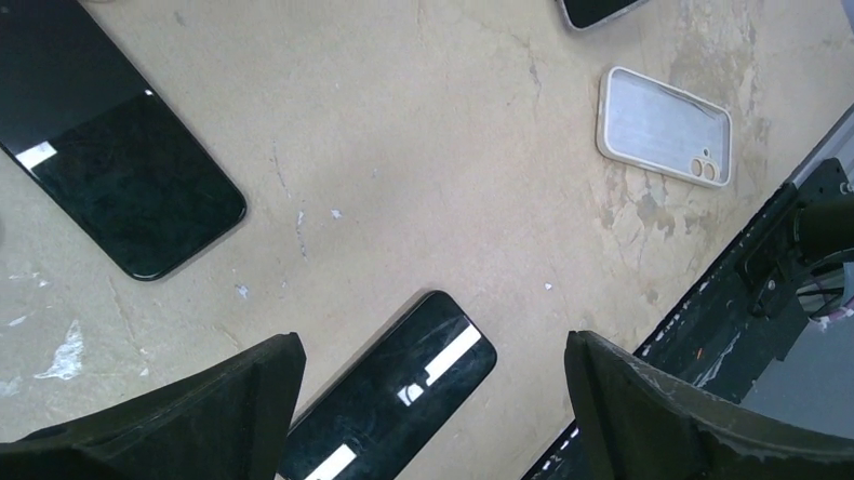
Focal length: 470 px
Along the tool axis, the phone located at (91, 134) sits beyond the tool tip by 12.4 centimetres.
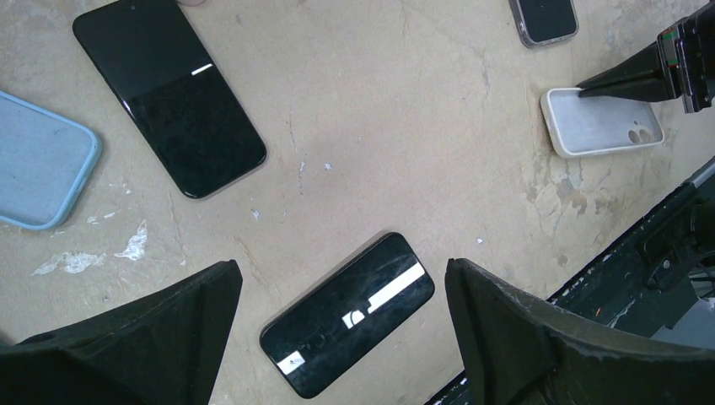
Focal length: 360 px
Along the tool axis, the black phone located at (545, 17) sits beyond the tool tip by 31.6 centimetres.
